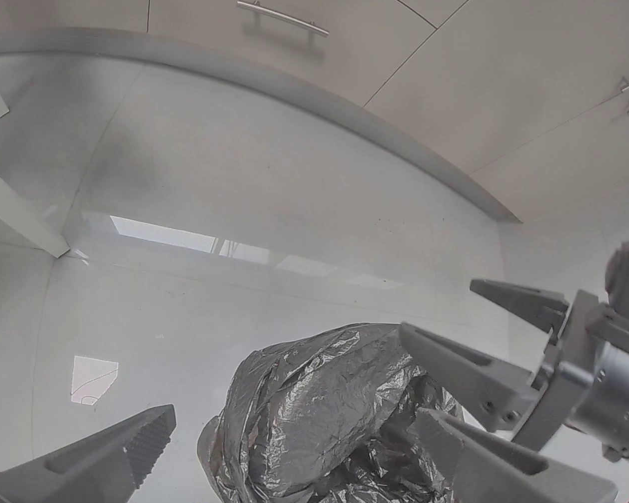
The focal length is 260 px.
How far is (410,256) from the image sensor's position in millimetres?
633

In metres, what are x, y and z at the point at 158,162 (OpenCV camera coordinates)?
(-0.270, -0.165, 0.402)

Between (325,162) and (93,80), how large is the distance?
546mm

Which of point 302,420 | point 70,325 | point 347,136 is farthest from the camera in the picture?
point 347,136

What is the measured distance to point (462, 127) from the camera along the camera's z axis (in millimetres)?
542

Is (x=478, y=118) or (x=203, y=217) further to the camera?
(x=478, y=118)

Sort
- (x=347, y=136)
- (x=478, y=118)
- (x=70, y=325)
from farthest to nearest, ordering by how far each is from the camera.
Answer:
(x=347, y=136) → (x=478, y=118) → (x=70, y=325)

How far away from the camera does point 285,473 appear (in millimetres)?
132

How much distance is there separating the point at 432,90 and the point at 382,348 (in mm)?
521

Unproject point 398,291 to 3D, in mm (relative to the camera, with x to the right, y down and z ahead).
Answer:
(193, 89, 577)

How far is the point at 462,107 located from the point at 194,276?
629 millimetres

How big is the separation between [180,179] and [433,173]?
0.727 metres

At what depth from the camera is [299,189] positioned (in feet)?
1.724

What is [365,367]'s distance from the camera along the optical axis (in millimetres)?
196

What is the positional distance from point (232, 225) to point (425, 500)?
0.462 meters

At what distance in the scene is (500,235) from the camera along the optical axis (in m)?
0.947

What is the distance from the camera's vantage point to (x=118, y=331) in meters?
0.297

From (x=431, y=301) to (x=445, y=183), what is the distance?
435 millimetres

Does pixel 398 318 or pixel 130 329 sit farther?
pixel 398 318

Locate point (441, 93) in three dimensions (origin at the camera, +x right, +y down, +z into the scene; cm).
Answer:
(26.3, -32.8, 46.9)

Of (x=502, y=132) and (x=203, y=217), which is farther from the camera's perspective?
(x=502, y=132)

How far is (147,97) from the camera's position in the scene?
0.426 m

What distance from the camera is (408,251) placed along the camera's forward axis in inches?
24.88
